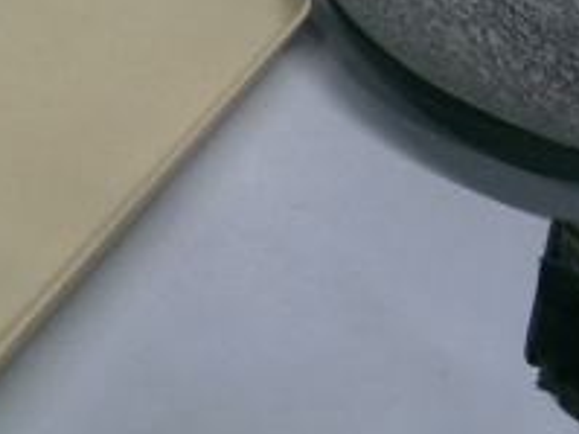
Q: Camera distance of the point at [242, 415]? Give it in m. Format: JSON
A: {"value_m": 0.156}
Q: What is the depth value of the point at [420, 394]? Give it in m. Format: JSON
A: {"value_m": 0.171}
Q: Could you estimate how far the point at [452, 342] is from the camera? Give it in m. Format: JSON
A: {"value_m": 0.183}
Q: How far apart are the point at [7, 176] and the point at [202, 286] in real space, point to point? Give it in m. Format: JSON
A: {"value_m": 0.070}
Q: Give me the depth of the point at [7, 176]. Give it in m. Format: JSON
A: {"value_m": 0.181}
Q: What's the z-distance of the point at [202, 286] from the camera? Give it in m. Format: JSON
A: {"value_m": 0.174}
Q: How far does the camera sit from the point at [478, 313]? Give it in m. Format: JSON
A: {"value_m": 0.191}
